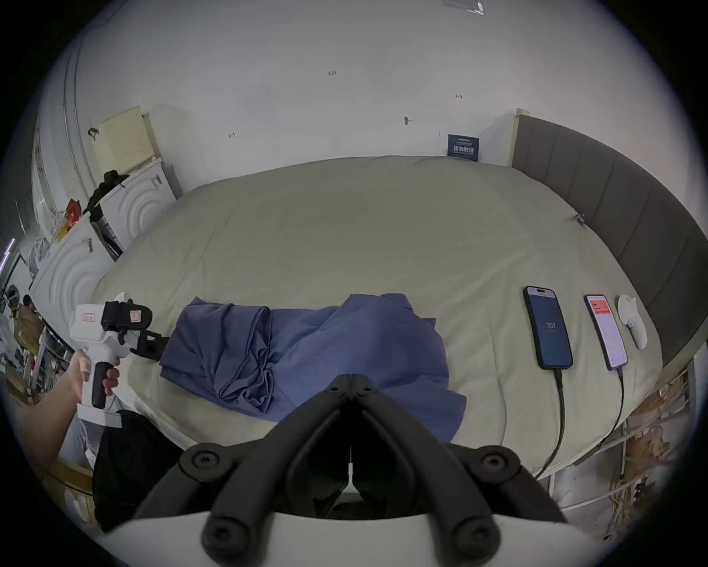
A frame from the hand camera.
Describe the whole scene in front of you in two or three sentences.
A bed with a greenish-beige cover stands against a white wall, with a blue cloth lying on it near your black gripper. Two phones with cables plugged in and a white object lie on the right side, near a grey padded headboard. On the left, a person's hand holds another gripper device by the cloth, with white machines in the background.
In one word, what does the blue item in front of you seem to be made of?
Fabric
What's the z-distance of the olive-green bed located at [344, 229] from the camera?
439 millimeters
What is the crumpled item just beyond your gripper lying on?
The bed
